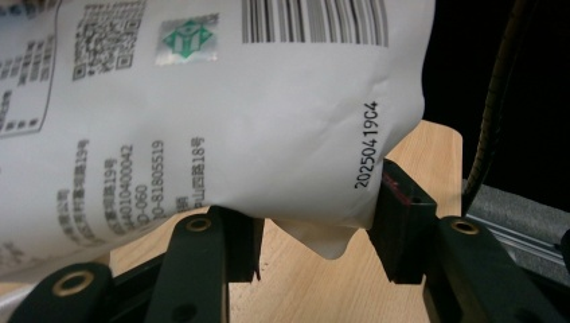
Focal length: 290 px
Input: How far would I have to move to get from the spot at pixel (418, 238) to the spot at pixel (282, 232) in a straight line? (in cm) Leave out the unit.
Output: 16.8
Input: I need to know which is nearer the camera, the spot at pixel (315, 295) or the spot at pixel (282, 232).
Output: spot at pixel (315, 295)
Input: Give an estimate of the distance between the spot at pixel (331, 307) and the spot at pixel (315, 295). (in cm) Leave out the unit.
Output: 1.2
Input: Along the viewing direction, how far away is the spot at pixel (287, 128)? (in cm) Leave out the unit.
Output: 5.6
